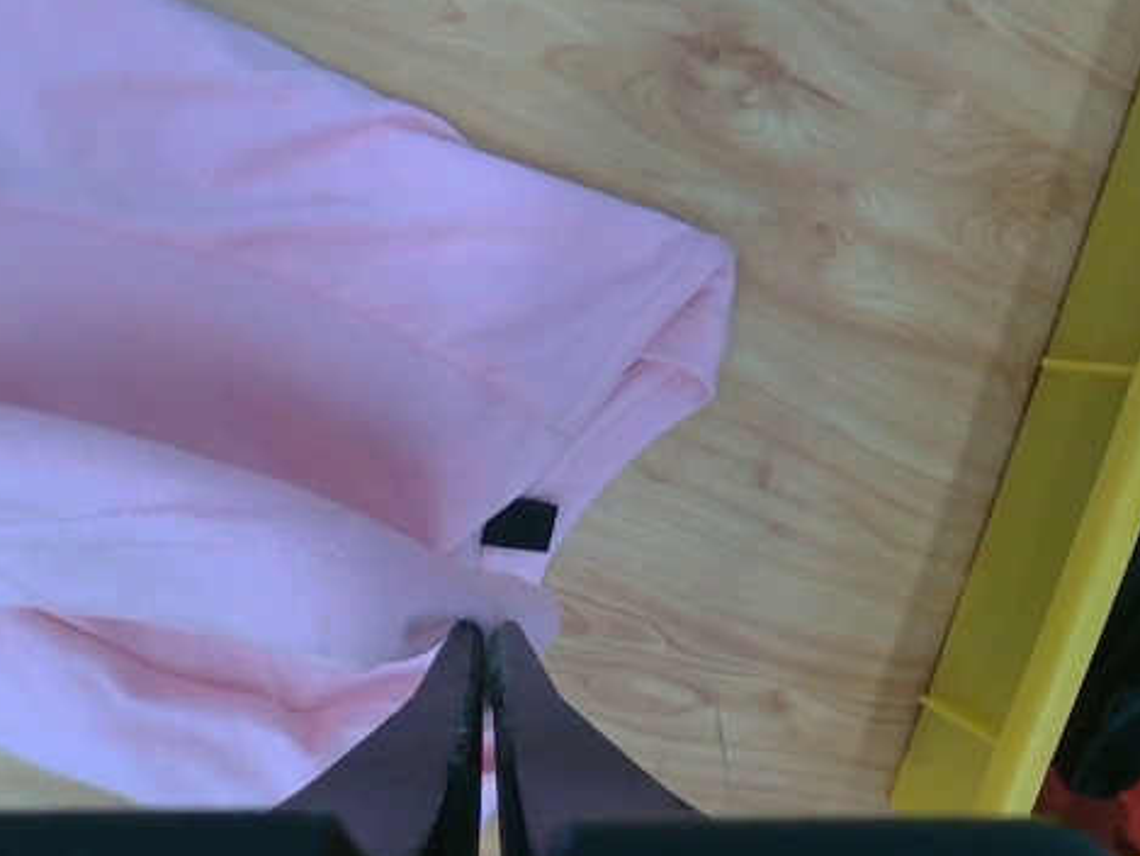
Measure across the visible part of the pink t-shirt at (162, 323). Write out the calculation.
Physical size ≈ 20.1 cm
Edge pixels: (10, 750), (264, 40)
Size in the image = sqrt((264 - 10)^2 + (750 - 40)^2) = 754 px
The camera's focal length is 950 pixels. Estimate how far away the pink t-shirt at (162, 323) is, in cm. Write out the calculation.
Distance = focal length * physical size / size in the image = 950 * 20.1 / 754 = 25.3 cm
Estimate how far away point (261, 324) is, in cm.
25.4
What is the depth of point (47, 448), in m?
0.199
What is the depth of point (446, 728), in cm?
9.8
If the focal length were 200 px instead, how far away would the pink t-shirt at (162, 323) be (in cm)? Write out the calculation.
Distance = focal length * physical size / size in the image = 200 * 20.1 / 754 = 5.3 cm
